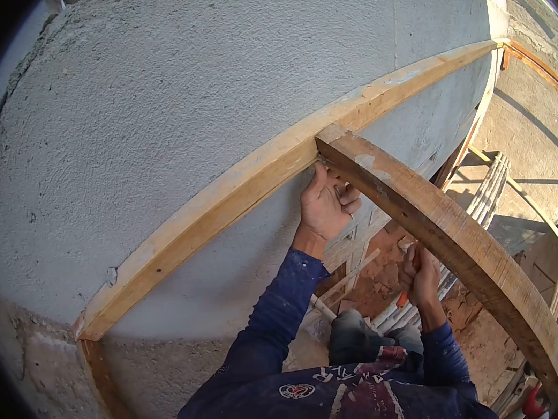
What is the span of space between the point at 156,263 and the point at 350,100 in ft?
1.227

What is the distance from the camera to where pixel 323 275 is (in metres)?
0.411

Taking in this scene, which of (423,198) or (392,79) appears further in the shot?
(392,79)

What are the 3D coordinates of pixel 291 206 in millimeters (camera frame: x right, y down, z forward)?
(25, -7, 443)

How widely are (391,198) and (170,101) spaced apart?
260 millimetres

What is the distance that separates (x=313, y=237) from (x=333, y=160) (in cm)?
15.0

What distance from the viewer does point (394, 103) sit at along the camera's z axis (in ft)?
1.060

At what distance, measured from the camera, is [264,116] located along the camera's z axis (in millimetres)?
257

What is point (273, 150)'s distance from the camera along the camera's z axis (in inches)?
10.85

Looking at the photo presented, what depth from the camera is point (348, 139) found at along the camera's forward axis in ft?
0.828

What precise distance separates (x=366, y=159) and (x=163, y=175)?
0.242 m

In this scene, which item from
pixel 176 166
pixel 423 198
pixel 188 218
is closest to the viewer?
pixel 423 198

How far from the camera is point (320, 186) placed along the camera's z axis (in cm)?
33.6

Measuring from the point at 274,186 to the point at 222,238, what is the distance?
0.151 m

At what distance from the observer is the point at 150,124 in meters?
0.183

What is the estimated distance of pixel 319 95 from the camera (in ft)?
0.914

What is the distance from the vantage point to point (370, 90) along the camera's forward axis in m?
0.293

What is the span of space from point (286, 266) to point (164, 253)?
214 mm

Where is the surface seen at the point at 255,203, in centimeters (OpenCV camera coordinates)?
(-3.3, -0.8, 30.4)

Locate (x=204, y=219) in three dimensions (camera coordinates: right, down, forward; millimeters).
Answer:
(-96, 13, 266)

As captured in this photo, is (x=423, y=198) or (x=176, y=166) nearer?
(x=423, y=198)

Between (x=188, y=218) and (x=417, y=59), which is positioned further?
(x=417, y=59)

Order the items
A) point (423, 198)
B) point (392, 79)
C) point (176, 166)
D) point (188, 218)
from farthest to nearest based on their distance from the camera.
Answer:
point (392, 79)
point (188, 218)
point (176, 166)
point (423, 198)
